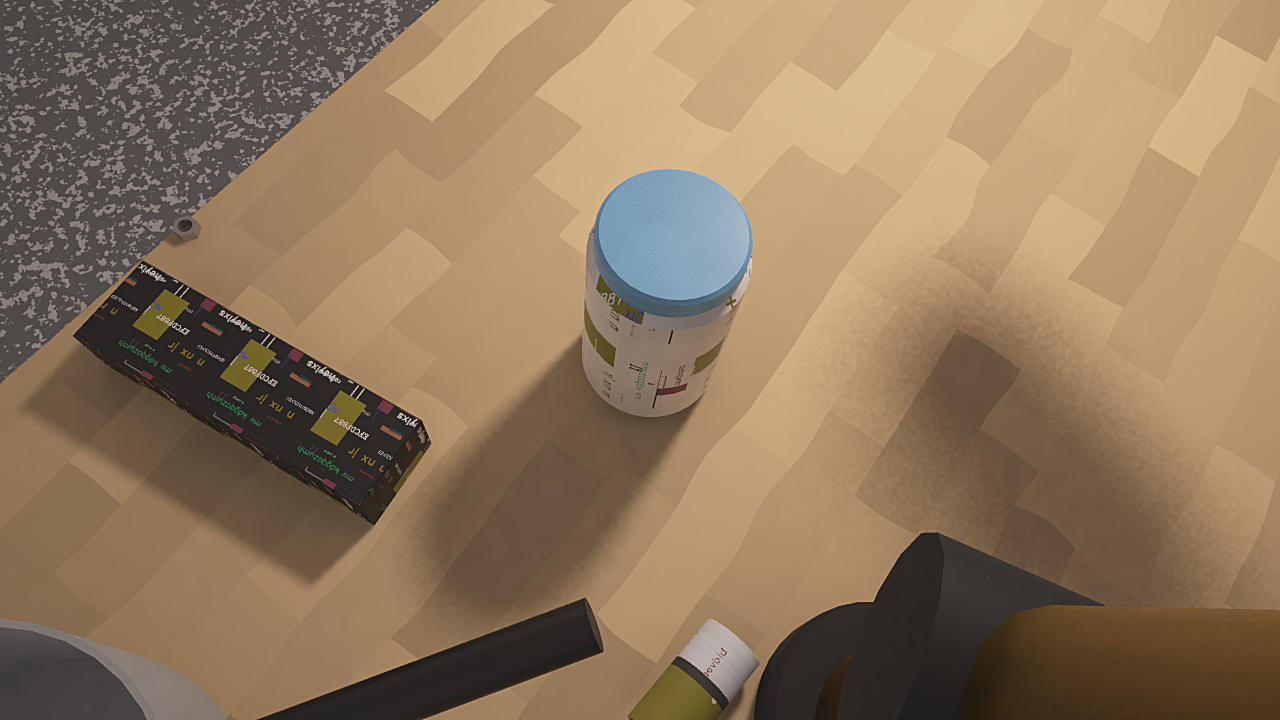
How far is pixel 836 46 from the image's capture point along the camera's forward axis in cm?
63.7

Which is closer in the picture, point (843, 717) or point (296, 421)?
point (843, 717)

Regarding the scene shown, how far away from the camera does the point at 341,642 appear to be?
0.457m

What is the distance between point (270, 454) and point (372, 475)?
0.172ft

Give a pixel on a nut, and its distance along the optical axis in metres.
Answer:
[183, 224], 0.540 metres

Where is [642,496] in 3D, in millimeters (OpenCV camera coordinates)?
(1, 74, 498)

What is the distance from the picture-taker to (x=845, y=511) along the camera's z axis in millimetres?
503

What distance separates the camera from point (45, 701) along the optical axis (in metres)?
0.432

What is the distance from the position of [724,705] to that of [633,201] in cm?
24.1

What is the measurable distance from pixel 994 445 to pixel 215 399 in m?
0.423

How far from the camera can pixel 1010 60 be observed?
25.37 inches

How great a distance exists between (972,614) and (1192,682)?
0.109 metres

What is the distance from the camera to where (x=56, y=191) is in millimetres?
1329

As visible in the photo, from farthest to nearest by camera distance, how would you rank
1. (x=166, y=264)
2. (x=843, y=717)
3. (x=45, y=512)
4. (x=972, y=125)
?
(x=972, y=125), (x=166, y=264), (x=45, y=512), (x=843, y=717)

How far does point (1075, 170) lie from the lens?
2.001 feet

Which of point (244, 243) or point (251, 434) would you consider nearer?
point (251, 434)

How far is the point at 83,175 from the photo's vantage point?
134.3cm

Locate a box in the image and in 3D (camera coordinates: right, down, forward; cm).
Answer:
[257, 390], at (-19.4, 1.5, 46.4)

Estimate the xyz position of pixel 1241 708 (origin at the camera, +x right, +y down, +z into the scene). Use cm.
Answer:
(9.9, 5.7, 15.0)
